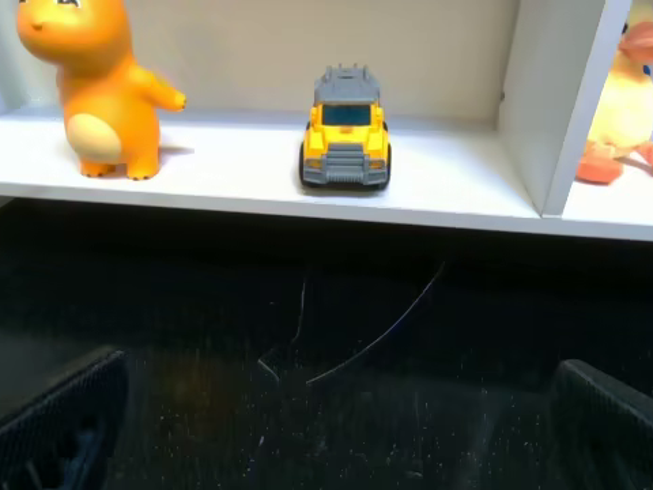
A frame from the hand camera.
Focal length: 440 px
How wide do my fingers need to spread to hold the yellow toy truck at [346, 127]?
2.0 in
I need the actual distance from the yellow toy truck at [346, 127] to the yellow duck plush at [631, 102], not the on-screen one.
8.4 in
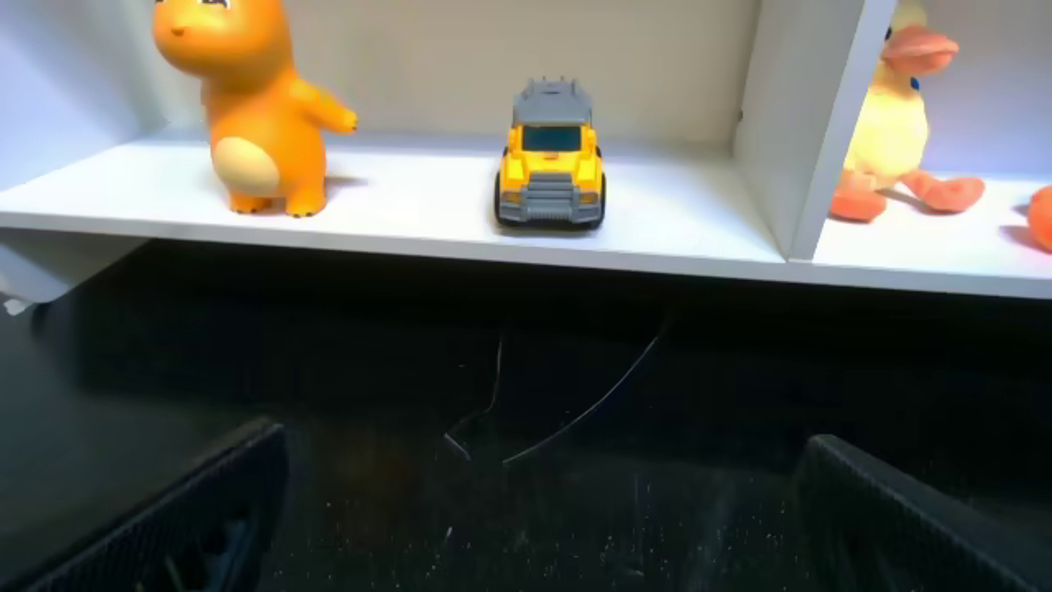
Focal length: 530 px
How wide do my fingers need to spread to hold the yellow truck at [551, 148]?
2.1 in
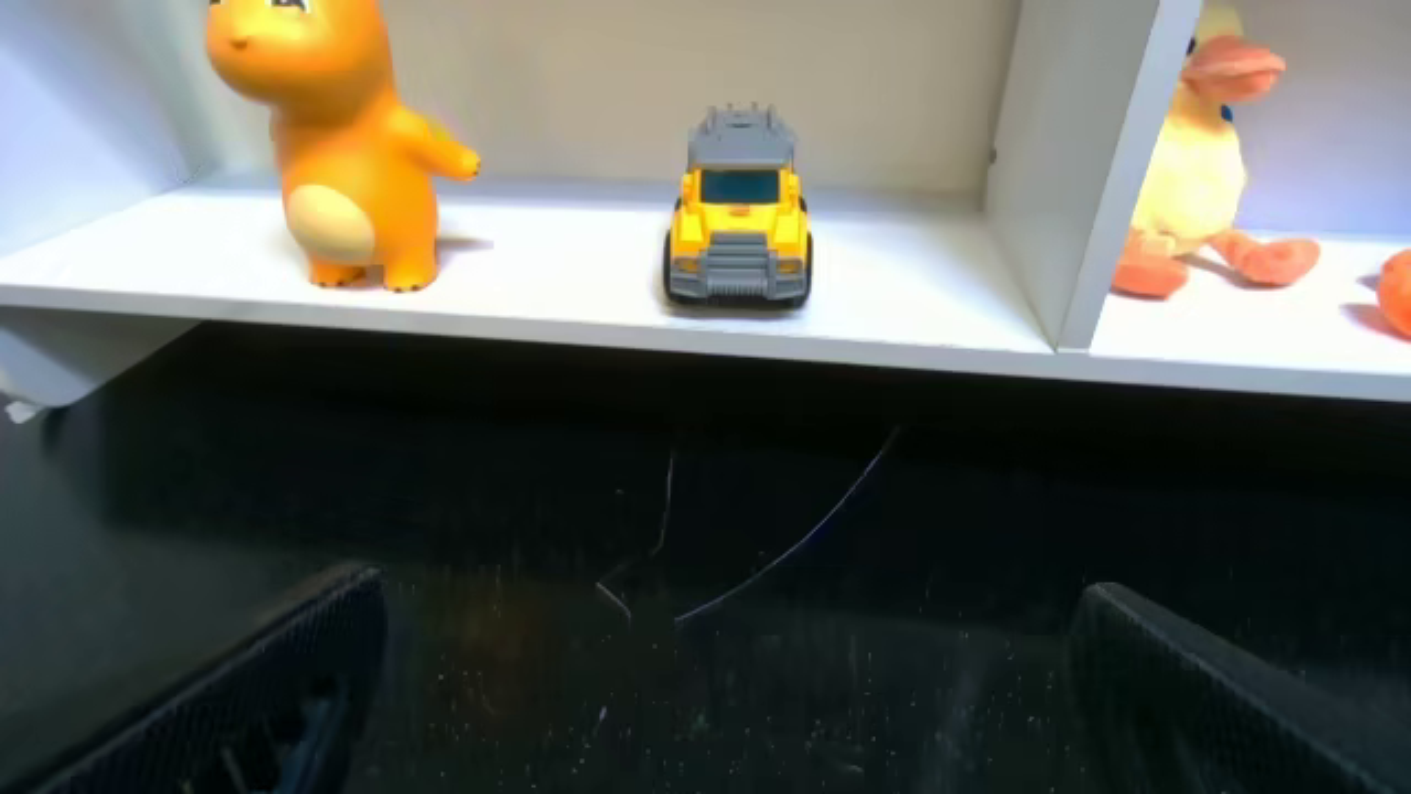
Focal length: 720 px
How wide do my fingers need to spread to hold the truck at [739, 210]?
2.0 in
